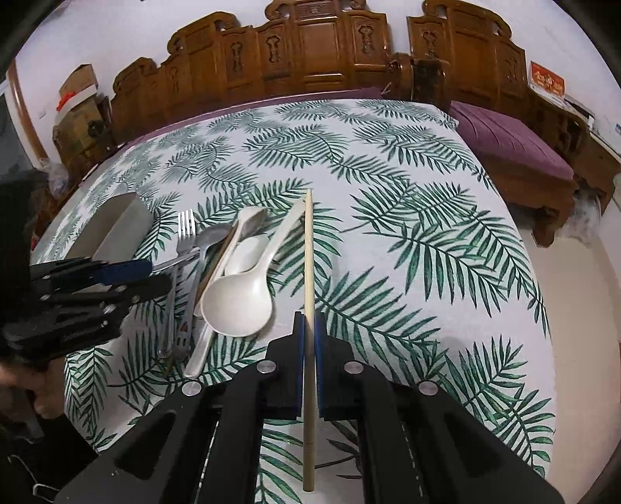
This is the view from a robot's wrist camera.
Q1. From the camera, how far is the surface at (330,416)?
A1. It's about 7 cm away.

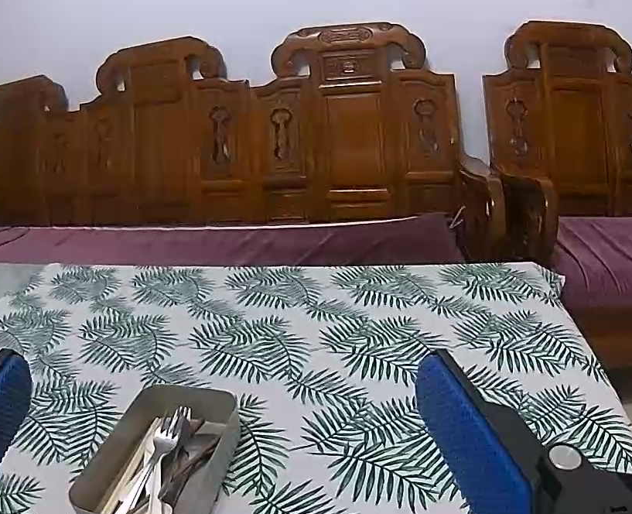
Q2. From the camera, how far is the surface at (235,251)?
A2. It's about 140 cm away.

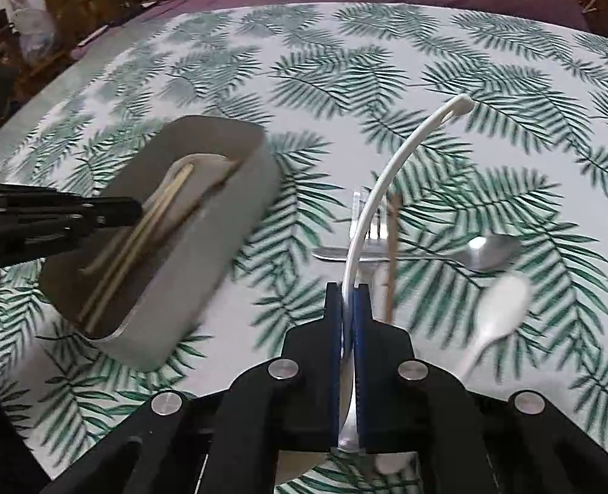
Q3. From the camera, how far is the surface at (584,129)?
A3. It's about 28 cm away.

